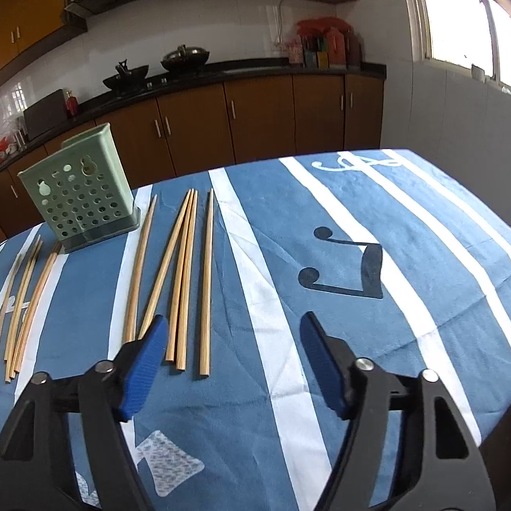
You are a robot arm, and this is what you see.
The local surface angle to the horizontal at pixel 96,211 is 87 degrees.
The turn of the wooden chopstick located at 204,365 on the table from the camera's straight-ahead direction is 2 degrees.
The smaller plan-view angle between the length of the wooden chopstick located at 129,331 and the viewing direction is 7 degrees.
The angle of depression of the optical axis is 44 degrees.
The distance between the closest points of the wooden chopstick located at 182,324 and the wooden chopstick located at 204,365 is 1.2 cm.
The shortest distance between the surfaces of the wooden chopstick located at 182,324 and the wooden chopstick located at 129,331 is 4.2 cm.
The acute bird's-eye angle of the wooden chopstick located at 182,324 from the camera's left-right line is 84 degrees.
